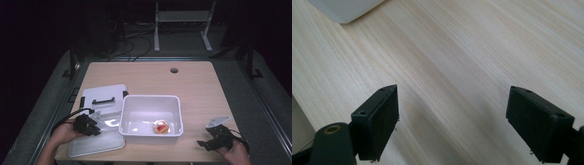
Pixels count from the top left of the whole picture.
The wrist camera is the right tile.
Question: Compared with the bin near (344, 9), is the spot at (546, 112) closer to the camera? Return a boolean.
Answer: True

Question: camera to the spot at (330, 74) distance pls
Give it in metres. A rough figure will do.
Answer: 0.13 metres

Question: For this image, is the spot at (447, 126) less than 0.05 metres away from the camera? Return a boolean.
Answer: False

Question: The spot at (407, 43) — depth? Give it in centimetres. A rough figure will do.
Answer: 13 centimetres

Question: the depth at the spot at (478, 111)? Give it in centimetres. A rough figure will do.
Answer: 12 centimetres

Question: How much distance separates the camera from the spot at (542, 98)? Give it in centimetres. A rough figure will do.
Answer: 8 centimetres

